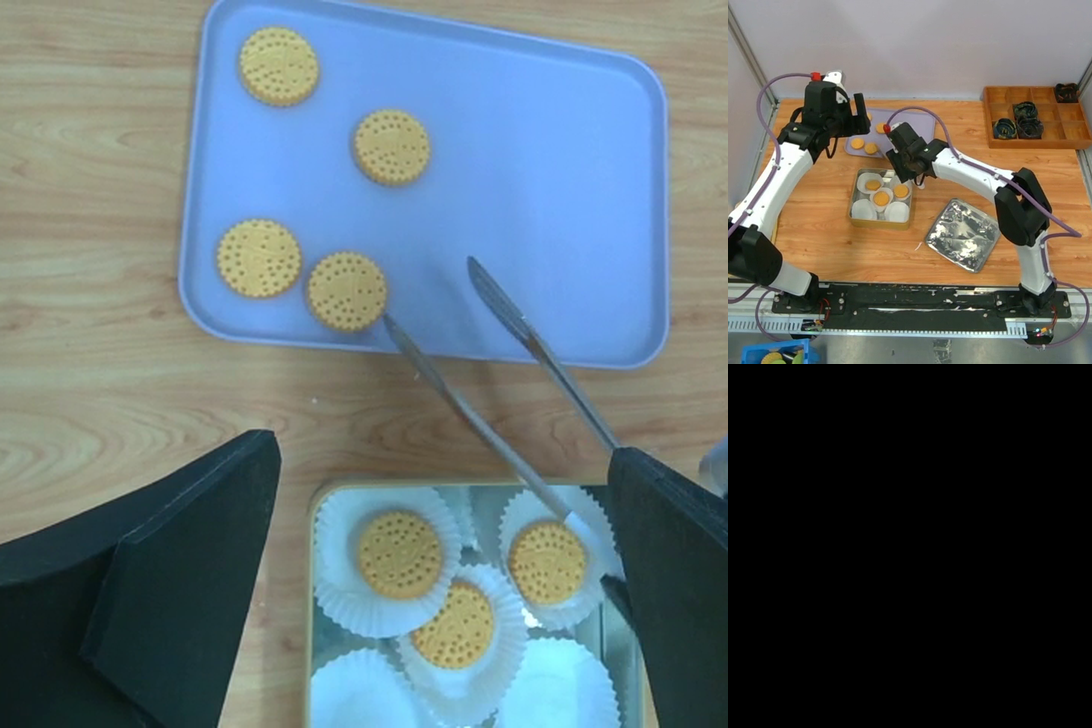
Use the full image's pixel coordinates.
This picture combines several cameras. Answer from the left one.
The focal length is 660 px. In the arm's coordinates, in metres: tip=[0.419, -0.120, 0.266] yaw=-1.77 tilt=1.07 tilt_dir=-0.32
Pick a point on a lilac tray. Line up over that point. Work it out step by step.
Lilac tray: pixel (549, 169)
Going straight down, the gripper lands at: (355, 474)
Error right in the image ≈ 0.120 m
Error up in the image ≈ 0.207 m
Image right, in the arm's axes = (cos(yaw), sin(yaw)) = (cos(-1.77), sin(-1.77)) = (-0.198, -0.980)
Image up, in the arm's axes = (-sin(yaw), cos(yaw)) = (0.980, -0.198)
Move = error right × image right + error up × image up = 0.120 × (-0.198, -0.980) + 0.207 × (0.980, -0.198) = (0.179, -0.159) m
New position = tip + move = (0.419, -0.120) + (0.179, -0.159) = (0.598, -0.279) m
Distance to move = √(0.179² + (-0.159)²) = 0.239 m
Lined up to begin with (within 0.02 m)? 0.239 ≥ 0.02, so no
